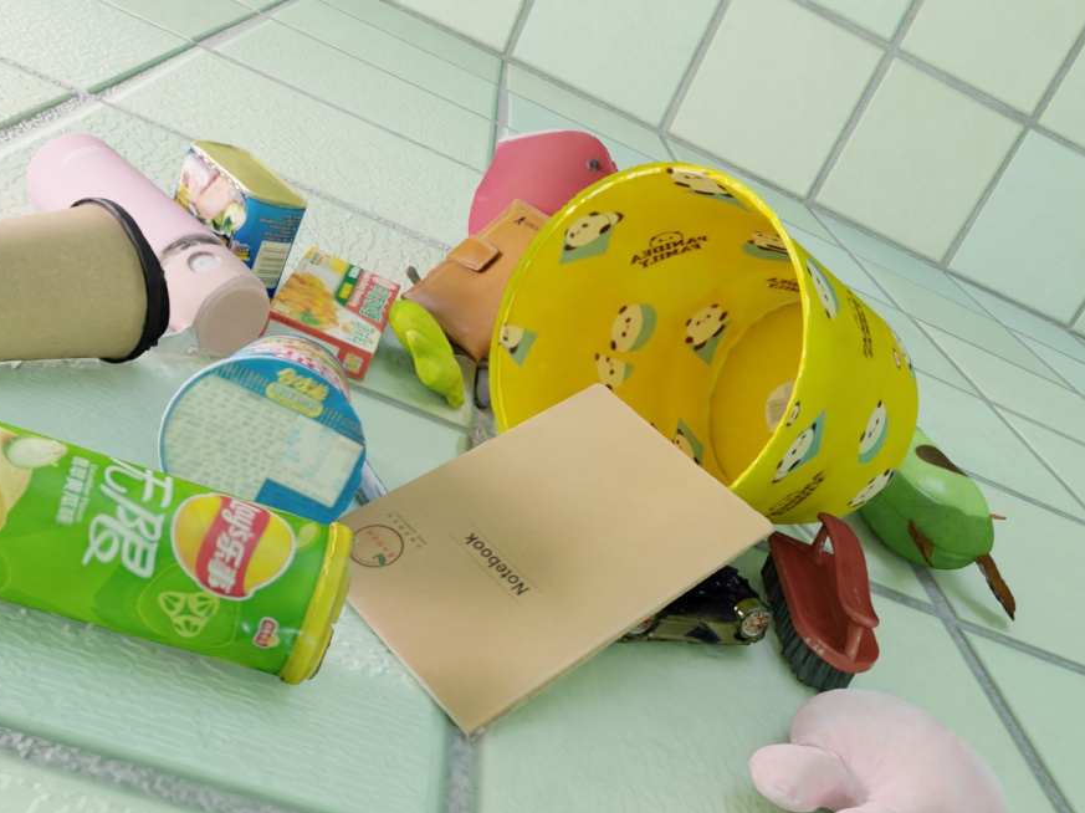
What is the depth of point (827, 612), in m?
0.712
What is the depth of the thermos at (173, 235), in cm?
74.2
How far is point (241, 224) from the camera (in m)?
0.792
